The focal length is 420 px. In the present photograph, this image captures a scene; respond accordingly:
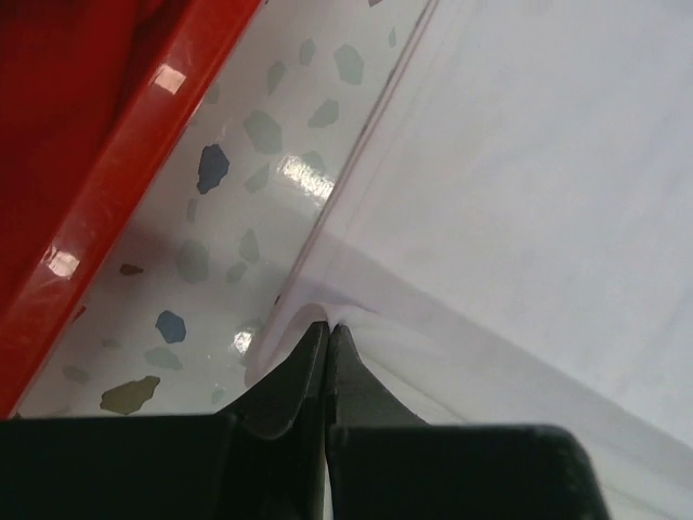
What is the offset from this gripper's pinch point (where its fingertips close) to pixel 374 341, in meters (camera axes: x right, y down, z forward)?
(0.019, 0.016, 0.072)

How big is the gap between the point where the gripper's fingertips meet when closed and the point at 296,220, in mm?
69

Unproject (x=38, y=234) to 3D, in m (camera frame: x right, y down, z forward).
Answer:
(-0.116, -0.011, 0.153)

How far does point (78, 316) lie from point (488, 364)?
209 millimetres

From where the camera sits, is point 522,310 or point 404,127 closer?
point 404,127

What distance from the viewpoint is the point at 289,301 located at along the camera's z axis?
204 mm

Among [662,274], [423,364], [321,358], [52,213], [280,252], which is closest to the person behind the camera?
[321,358]

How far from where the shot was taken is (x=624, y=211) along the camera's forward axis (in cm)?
25.2

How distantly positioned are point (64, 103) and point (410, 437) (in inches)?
6.28

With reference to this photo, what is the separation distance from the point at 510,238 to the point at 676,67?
14.4 cm

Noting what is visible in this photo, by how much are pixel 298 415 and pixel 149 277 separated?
13.7 centimetres

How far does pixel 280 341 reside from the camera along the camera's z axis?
0.206 metres

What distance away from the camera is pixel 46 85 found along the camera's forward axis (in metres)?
0.136

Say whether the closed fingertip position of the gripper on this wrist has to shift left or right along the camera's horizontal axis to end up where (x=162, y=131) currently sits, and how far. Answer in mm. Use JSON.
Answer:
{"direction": "left", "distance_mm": 41}

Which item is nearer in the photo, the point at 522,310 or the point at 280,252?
the point at 280,252

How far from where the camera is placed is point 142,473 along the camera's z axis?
0.100ft

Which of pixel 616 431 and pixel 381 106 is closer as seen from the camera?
pixel 381 106

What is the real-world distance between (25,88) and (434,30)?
16.8cm

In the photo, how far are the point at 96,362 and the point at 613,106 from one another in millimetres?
297

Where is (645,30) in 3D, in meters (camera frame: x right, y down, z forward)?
(0.164, -0.130, 0.234)

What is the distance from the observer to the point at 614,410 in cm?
27.9

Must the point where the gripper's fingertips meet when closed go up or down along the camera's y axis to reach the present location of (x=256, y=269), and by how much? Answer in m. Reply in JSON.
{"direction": "up", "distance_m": 0.022}

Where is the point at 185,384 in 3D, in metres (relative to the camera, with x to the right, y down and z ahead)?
(-0.078, 0.056, 0.196)

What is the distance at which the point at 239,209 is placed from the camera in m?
0.190

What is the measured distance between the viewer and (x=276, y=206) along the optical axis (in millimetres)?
194

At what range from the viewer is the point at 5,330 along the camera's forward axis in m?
0.105

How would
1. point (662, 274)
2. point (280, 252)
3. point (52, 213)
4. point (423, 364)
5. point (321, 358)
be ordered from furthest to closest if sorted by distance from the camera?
1. point (662, 274)
2. point (423, 364)
3. point (280, 252)
4. point (52, 213)
5. point (321, 358)
